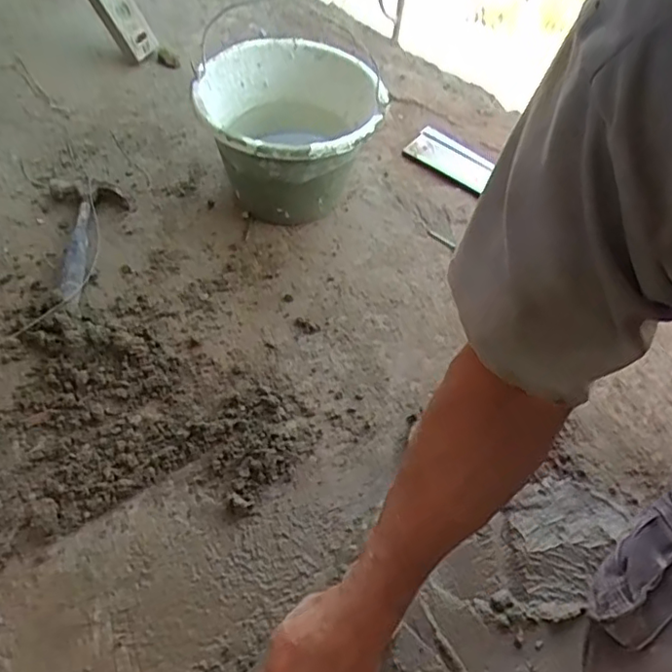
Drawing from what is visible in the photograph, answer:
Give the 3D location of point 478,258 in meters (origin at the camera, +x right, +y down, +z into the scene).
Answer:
(0.086, -0.047, 0.370)

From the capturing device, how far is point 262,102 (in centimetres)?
86.3

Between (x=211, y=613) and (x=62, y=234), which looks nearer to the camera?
(x=211, y=613)

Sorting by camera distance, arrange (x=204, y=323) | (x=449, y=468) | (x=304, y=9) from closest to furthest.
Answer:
(x=449, y=468)
(x=204, y=323)
(x=304, y=9)

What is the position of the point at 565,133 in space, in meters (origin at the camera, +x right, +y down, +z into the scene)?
(0.094, -0.083, 0.252)

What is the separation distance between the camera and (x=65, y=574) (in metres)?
0.583

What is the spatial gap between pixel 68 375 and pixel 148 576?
24.4cm

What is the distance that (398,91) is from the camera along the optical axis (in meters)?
1.043

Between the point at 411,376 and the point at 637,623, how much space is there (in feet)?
1.208

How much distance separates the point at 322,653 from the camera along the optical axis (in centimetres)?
41.7

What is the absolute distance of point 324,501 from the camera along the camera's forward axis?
637mm

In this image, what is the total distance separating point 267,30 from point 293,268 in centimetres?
56.5

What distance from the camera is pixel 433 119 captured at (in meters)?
1.000

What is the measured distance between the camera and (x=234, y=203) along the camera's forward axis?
865mm

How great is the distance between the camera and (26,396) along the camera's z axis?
0.683 m

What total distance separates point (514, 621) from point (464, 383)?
291 mm

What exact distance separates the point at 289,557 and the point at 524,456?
0.290 metres

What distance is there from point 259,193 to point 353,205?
15.1 cm

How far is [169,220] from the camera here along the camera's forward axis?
2.786 feet

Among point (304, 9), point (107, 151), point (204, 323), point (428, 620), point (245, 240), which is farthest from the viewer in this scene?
point (304, 9)

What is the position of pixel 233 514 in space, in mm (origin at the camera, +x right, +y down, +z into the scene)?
(-103, 179, 615)

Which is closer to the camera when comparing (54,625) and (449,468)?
(449,468)

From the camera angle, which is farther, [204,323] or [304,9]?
[304,9]
